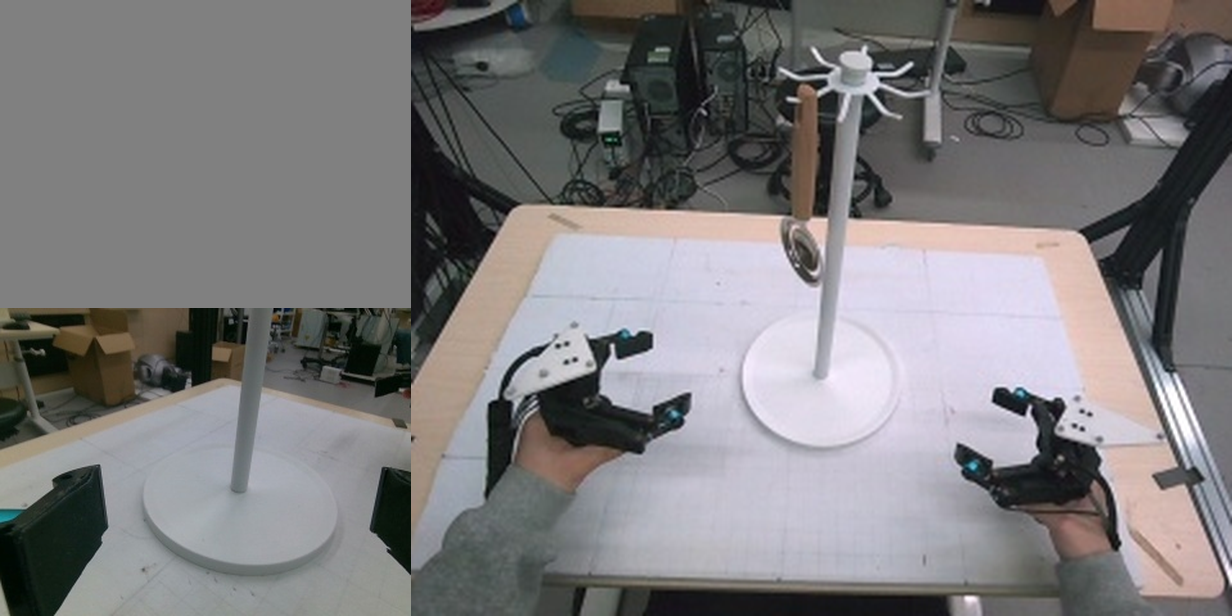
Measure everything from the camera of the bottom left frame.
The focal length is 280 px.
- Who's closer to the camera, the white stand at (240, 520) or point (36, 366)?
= white stand at (240, 520)
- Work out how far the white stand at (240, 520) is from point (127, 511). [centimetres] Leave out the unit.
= 11.5
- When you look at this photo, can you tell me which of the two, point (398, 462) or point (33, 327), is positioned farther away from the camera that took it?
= point (33, 327)
